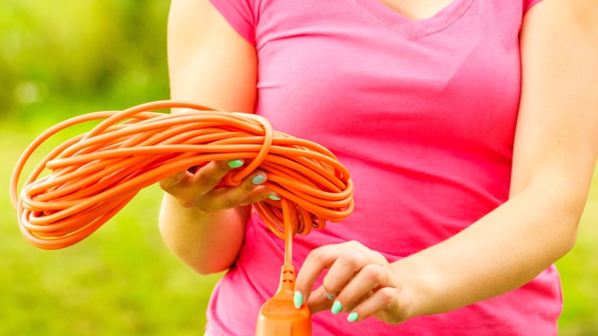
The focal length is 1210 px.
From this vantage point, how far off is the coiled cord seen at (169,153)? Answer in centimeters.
145.9 centimeters

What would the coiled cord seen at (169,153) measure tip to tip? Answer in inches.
15.4 inches

